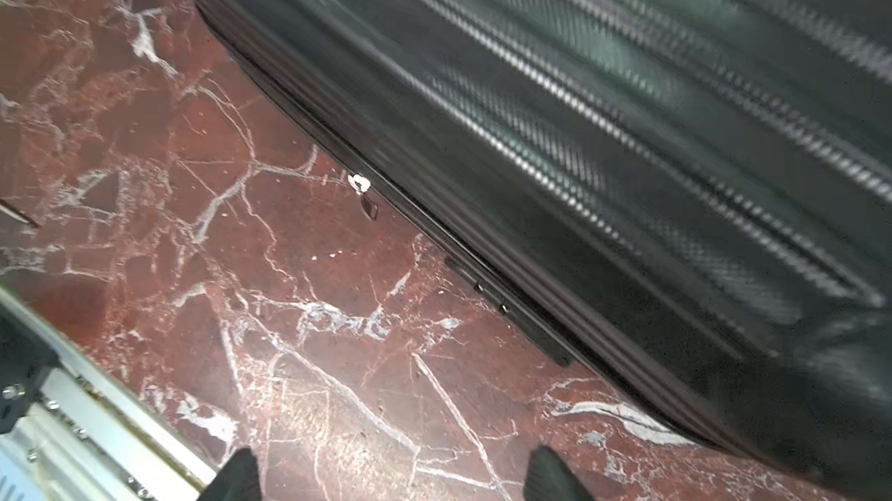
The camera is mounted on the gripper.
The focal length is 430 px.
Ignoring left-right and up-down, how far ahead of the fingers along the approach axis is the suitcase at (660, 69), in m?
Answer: 0.037 metres ahead.
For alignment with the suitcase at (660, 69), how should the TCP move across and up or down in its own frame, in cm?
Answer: Go 5.9 centimetres right and 7.5 centimetres up.
